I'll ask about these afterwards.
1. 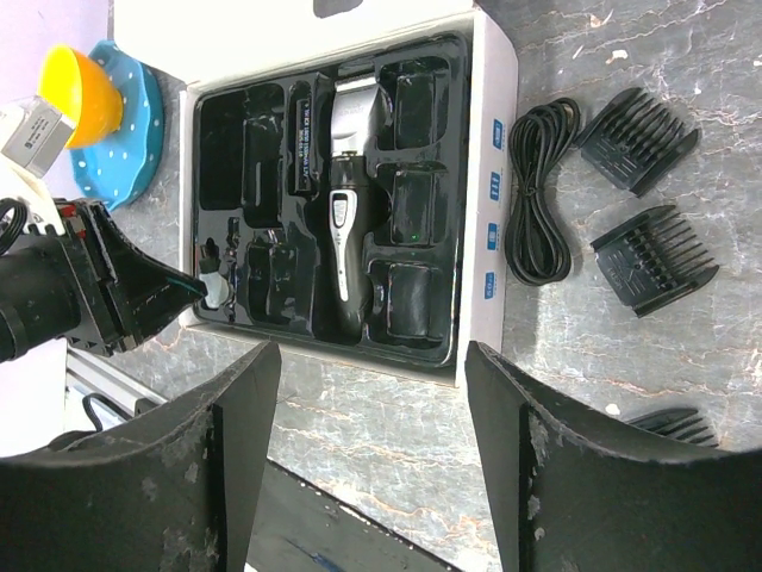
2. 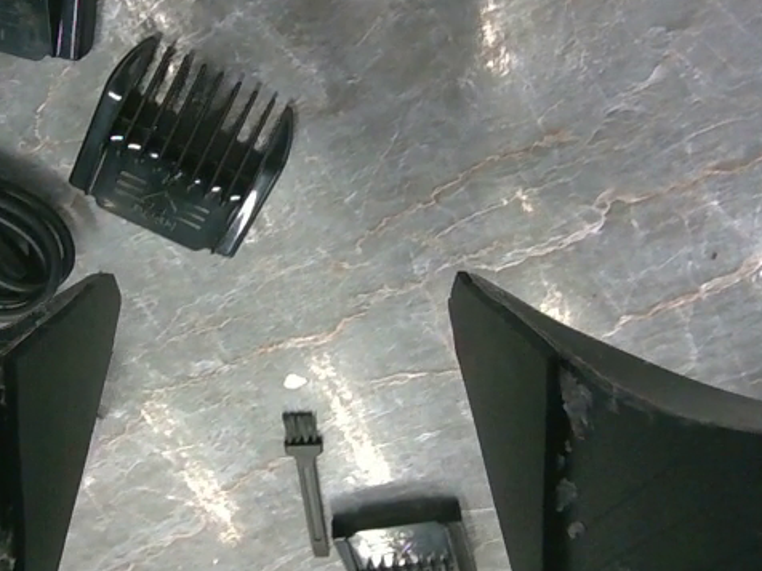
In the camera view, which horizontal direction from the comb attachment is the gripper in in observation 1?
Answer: left
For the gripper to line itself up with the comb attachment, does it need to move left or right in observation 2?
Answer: left
